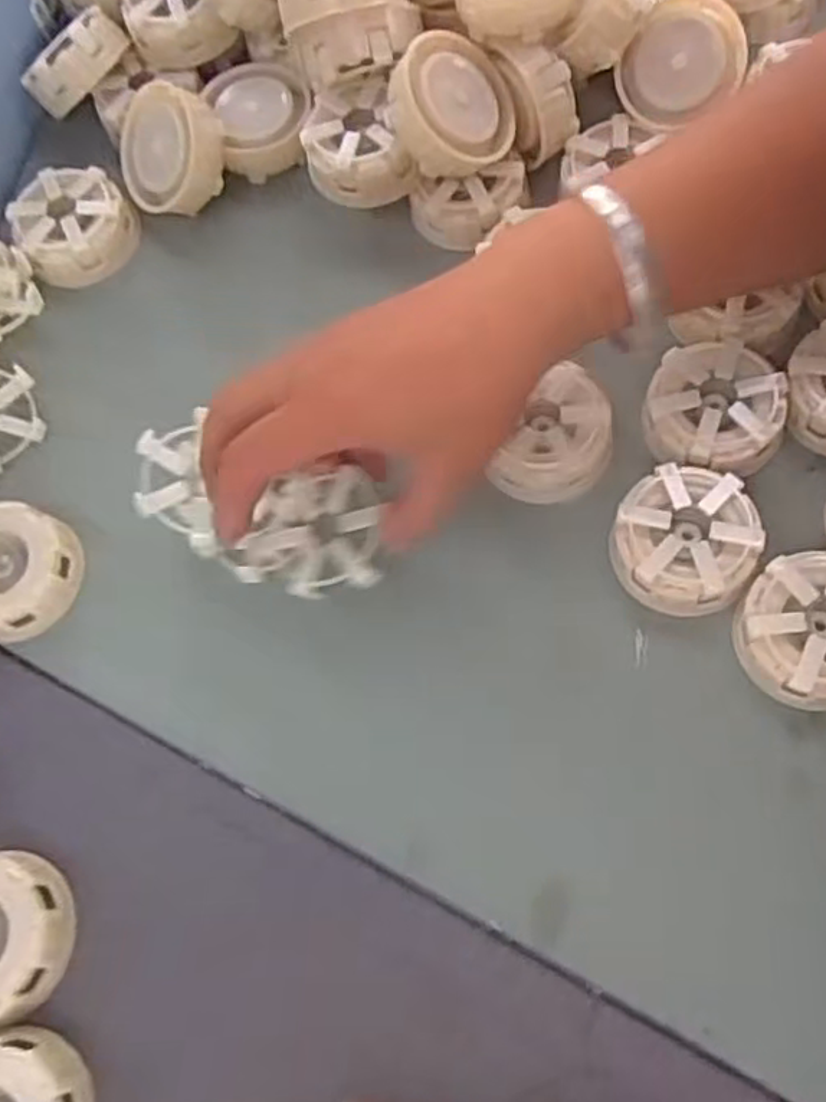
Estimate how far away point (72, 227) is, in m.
0.468
